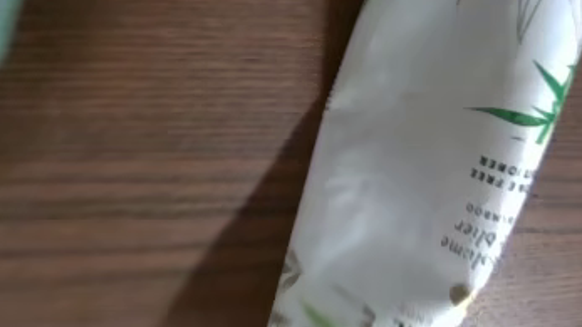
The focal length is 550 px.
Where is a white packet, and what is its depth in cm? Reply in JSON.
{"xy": [482, 4], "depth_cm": 12.5}
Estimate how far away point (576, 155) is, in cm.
19.2
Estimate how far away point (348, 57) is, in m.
0.153
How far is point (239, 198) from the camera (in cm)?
16.7
